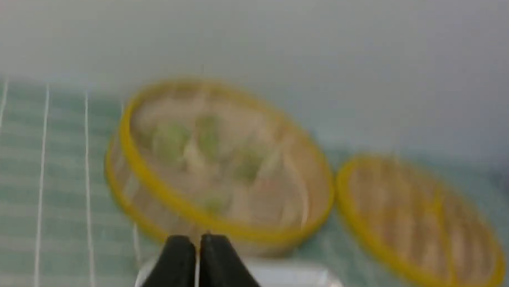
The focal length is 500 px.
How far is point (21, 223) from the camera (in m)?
0.463
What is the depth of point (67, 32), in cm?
57.2
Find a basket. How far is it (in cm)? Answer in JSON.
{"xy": [167, 214], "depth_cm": 48.3}
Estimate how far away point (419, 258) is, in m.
0.625
